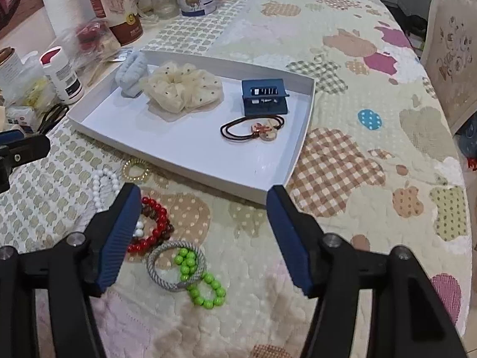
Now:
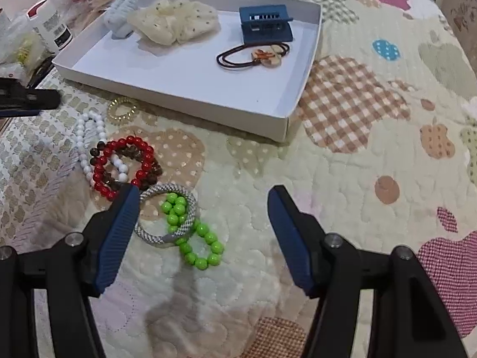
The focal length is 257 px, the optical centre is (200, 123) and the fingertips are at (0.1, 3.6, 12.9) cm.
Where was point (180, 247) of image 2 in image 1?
[190, 291]
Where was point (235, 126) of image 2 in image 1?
[236, 194]
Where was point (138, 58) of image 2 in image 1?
[148, 121]
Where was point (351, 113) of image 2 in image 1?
[333, 182]
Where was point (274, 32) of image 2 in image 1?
[271, 105]
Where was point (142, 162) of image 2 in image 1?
[156, 221]
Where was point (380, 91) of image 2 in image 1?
[360, 160]
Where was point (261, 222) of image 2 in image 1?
[256, 273]
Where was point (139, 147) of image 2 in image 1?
[153, 208]
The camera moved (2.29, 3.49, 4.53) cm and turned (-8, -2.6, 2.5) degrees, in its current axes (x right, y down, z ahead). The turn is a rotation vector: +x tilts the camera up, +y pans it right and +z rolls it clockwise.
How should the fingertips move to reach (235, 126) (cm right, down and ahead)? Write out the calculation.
In image 1: (236, 194)
Lens distortion: too large to triangulate
Depth ≈ 22.8 cm
Right of the camera = (x - centre x) · depth / focal length = (235 - 200) · 22.8 / 257 = 3.1 cm
Down from the camera = (y - centre y) · depth / focal length = (126 - 123) · 22.8 / 257 = 0.3 cm
Offset = (right, down, depth) - fingertips = (3.1, 0.3, 22.8) - (0.1, 3.6, 12.9) = (3.0, -3.3, 9.9) cm
Between the fingers? no
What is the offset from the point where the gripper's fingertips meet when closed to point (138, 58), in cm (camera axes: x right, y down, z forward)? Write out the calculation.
In image 1: (148, 121)
Lens distortion: too large to triangulate
Depth ≈ 33.7 cm
Right of the camera ≈ -8.5 cm
Down from the camera ≈ -8.9 cm
Offset = (right, down, depth) - fingertips = (-8.5, -8.9, 33.7) - (0.1, 3.6, 12.9) = (-8.6, -12.5, 20.8) cm
Between the fingers? no
